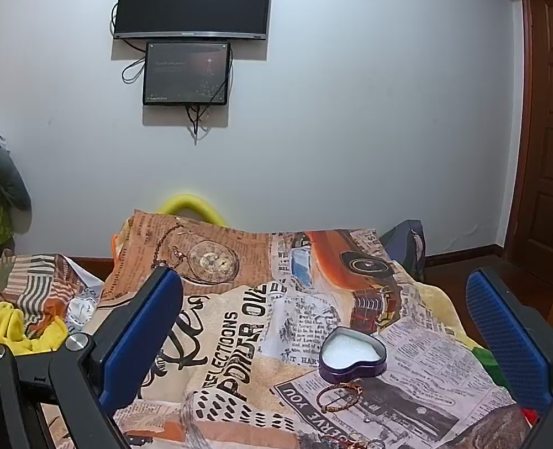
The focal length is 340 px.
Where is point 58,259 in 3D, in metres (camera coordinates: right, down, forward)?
(-0.749, 0.147, 0.992)

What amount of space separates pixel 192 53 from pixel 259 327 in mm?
1253

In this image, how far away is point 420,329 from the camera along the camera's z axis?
0.561 meters

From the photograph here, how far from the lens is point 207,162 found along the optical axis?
1584 millimetres

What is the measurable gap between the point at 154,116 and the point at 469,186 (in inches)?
74.46

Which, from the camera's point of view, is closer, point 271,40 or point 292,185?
point 271,40

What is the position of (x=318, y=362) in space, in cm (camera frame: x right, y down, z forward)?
(5.9, 21.8, 50.3)

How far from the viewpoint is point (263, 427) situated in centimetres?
34.3

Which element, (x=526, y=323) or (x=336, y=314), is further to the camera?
(x=336, y=314)

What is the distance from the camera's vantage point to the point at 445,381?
0.415 meters

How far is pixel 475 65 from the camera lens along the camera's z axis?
165.8 cm

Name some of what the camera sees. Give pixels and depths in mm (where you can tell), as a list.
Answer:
- newspaper-print bedspread (235,332): 551 mm
- gold bracelet (337,399)
- purple heart-shaped tin (352,357): 486 mm

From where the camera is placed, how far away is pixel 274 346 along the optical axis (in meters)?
0.510

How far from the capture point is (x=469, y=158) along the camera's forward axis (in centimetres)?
185.0

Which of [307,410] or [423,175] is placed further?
[423,175]

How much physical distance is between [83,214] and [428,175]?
1912 mm

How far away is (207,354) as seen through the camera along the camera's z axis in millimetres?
481

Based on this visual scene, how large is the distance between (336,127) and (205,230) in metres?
0.974
